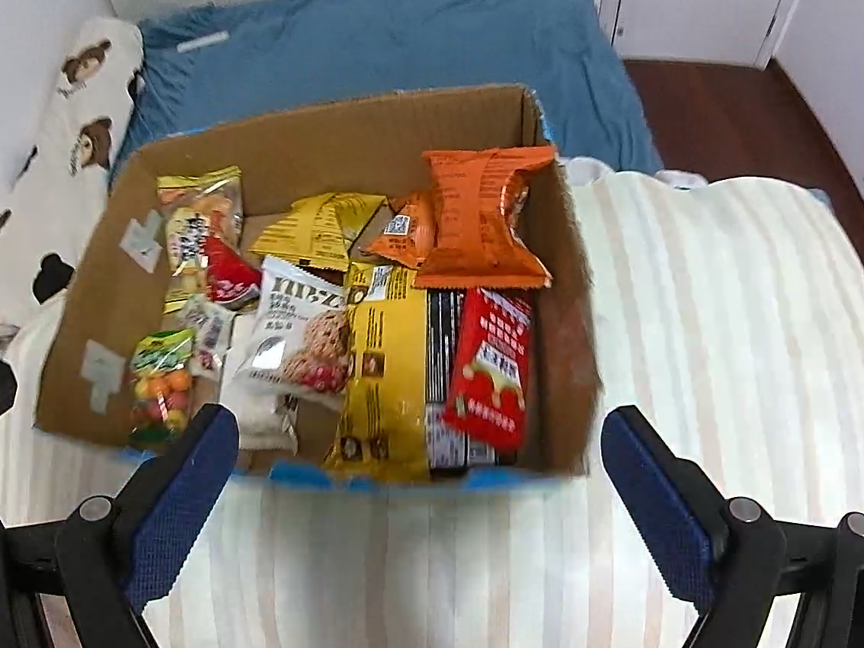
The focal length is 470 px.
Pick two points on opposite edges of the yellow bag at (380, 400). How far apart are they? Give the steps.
Actual span ≈ 14.2 cm
Opposite edges: (376, 480), (389, 265)
Span in the image = √((389 - 376)² + (480 - 265)²) = 215 px
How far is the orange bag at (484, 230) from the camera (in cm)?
28.2
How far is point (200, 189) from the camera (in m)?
0.355
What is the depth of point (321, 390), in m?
0.301
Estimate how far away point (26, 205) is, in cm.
80.8
